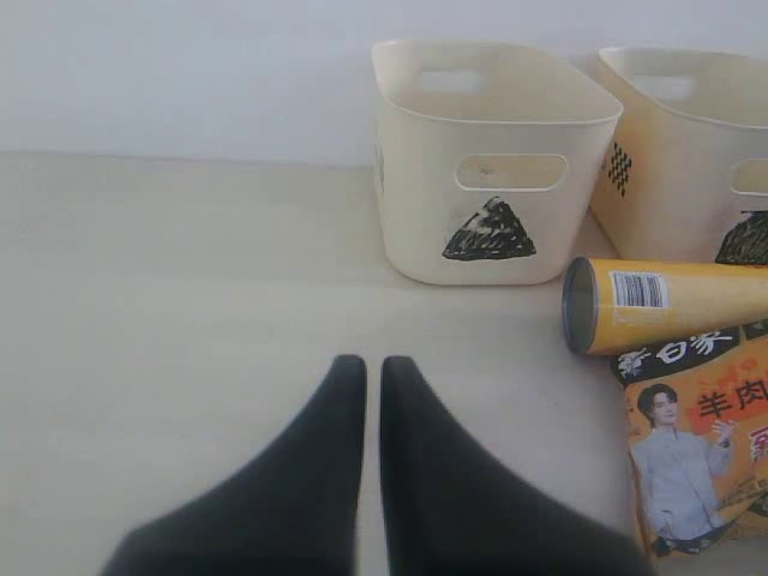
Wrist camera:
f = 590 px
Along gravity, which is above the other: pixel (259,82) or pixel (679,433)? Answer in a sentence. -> It's pixel (259,82).
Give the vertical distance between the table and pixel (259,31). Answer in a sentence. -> It's 0.146 m up.
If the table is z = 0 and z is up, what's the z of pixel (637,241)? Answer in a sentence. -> It's 0.020 m up.
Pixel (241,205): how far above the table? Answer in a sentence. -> It's 0.000 m up.
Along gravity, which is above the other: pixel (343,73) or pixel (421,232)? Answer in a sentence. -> Pixel (343,73) is higher.
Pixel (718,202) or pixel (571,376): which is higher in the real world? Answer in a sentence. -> Pixel (718,202) is higher.
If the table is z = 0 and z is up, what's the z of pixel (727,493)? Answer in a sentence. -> Its height is 0.045 m.
